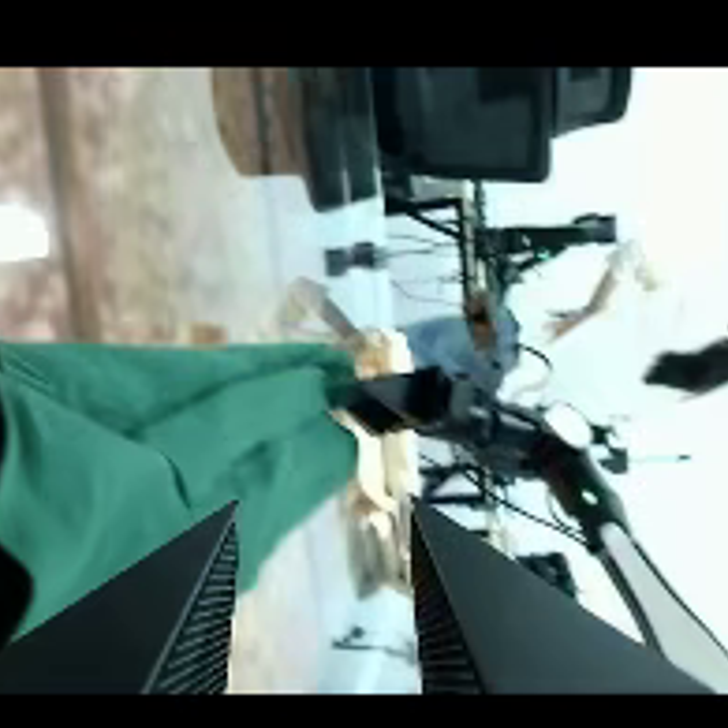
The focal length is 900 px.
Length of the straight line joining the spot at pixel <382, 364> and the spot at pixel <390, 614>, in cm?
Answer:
32.0 centimeters.
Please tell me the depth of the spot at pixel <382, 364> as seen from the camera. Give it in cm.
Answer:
100.8 centimeters.
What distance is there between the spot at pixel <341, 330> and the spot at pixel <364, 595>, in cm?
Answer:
29.6 centimeters.
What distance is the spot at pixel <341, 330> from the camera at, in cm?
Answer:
92.8 centimeters.
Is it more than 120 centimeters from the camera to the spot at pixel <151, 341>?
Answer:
No.
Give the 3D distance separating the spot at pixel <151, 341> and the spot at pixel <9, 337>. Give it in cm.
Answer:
13.3 centimeters.
